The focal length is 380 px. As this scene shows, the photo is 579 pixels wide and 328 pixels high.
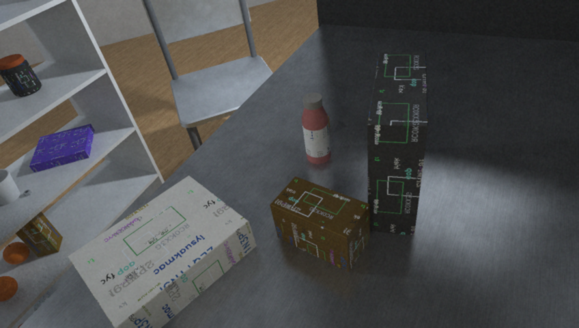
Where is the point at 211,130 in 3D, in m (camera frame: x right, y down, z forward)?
(-0.453, -0.192, 2.223)

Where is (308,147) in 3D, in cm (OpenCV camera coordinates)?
(3.2, -2.7, 65.2)

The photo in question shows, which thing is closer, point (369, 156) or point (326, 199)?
point (369, 156)

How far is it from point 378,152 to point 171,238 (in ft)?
0.96

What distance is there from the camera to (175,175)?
2.278 ft

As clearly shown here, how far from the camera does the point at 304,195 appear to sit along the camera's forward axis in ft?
1.69

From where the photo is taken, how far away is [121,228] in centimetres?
53.7

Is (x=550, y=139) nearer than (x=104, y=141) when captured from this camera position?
Yes

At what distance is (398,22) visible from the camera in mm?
1011

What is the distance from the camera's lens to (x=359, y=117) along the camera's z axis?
75.1 cm

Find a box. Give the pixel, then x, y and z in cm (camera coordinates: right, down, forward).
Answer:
(163,255), at (-16.1, 11.7, 49.1)

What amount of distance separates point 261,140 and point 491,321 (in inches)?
18.58

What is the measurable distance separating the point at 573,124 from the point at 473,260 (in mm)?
354

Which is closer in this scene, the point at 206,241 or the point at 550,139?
the point at 206,241

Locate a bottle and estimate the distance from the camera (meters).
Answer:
[315,129], 0.618 meters

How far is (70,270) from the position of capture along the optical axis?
1579 millimetres

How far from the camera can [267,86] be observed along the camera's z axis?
0.89m

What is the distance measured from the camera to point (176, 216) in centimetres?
53.9

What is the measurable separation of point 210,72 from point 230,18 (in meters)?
0.25
